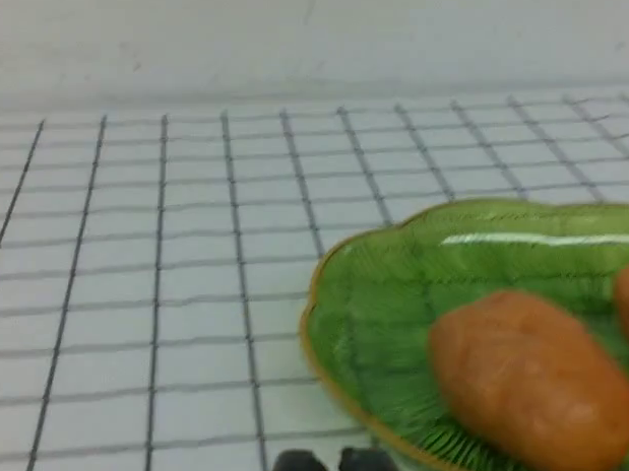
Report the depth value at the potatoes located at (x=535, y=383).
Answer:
13.2 inches.
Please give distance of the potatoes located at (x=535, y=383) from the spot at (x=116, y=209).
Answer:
13.1 inches.
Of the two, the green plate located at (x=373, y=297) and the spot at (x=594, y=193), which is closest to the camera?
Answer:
The green plate located at (x=373, y=297).
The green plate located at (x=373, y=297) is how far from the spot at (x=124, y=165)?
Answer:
10.2 inches.
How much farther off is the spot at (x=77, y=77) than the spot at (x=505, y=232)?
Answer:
9.3 inches.
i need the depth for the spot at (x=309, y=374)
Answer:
17.0 inches.
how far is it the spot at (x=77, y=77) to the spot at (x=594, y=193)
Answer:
15.9 inches.
